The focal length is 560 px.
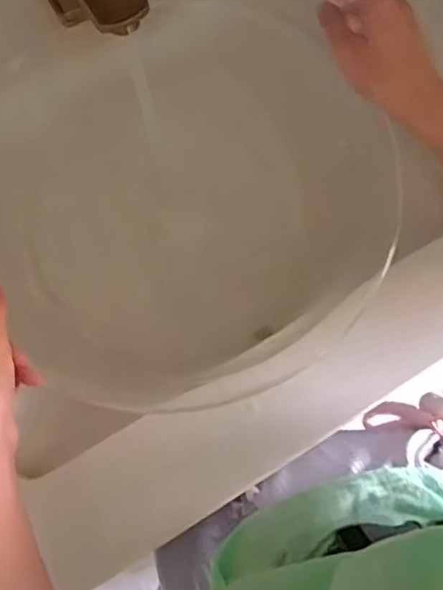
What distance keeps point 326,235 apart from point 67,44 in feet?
1.01

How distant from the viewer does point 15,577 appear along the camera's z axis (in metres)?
0.33

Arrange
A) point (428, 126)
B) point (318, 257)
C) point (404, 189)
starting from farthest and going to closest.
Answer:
point (318, 257)
point (404, 189)
point (428, 126)

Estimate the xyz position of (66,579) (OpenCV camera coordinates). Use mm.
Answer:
(-113, 200, 441)

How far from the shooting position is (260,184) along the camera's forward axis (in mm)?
506

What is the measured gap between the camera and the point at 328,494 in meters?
0.42

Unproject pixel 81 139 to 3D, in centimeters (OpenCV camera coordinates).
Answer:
(-13.5, -15.1, 51.9)

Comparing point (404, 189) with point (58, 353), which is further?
point (58, 353)

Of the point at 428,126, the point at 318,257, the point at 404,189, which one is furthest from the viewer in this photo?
the point at 318,257

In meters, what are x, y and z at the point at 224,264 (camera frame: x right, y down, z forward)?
(0.002, -0.029, 0.496)

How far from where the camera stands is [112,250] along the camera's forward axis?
50.6 centimetres

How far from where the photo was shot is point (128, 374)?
47.3cm

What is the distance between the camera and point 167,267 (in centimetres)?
50.2

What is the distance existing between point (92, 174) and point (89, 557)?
0.31m

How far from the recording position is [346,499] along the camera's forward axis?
422 mm

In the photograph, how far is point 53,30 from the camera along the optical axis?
507mm

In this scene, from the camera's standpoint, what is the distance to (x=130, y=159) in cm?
51.8

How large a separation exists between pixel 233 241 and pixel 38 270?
17.4 cm

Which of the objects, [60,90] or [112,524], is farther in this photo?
[60,90]

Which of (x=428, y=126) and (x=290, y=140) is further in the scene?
(x=290, y=140)

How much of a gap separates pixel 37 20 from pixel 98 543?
457 mm

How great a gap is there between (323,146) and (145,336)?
0.23 metres

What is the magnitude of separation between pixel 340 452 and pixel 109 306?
0.794ft
